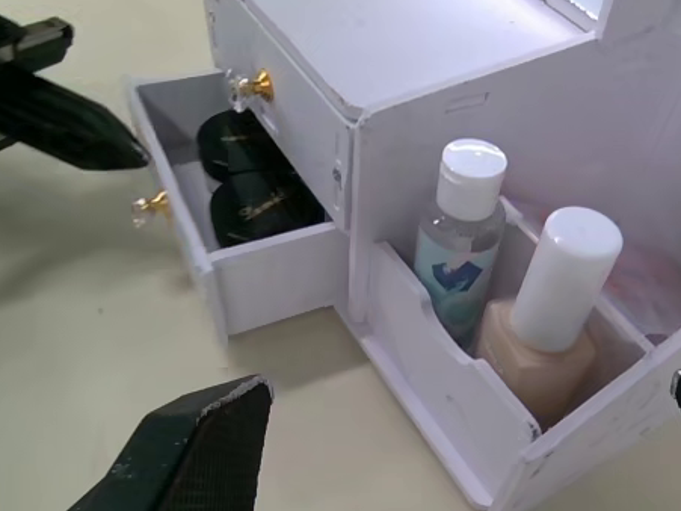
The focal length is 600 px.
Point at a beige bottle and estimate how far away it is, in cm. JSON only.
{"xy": [533, 342], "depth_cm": 20.7}
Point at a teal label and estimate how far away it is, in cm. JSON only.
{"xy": [456, 275], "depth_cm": 23.0}
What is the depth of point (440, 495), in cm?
24.6
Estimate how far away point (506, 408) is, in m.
0.200
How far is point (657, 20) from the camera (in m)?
0.252
